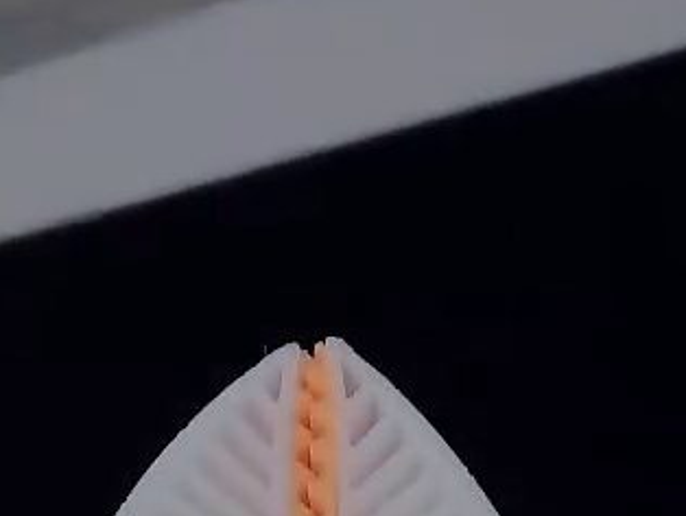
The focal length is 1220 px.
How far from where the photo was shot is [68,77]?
3.415 ft

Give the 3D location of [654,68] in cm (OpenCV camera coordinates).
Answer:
(21.2, -12.5, 78.8)

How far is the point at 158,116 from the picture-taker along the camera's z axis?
3.097 feet

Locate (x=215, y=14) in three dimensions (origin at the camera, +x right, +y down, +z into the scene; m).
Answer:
(-0.111, -0.213, 1.042)

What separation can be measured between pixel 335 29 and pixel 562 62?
20.8 cm

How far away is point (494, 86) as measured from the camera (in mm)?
842

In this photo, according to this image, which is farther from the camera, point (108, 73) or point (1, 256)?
point (108, 73)

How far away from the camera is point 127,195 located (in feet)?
2.867

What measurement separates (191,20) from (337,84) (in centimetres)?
21.1

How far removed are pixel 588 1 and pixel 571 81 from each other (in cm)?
11.5

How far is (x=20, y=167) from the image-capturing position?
0.948m

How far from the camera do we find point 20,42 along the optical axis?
281.5cm

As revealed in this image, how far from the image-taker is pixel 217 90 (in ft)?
3.097

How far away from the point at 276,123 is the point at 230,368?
0.249m

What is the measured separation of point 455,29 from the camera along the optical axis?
0.908 metres

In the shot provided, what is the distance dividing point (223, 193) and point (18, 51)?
2.126m

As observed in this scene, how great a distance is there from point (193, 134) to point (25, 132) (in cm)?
17.5

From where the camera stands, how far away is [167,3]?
2.724 meters

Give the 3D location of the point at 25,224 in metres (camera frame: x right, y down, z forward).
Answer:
(-0.237, -0.024, 0.884)
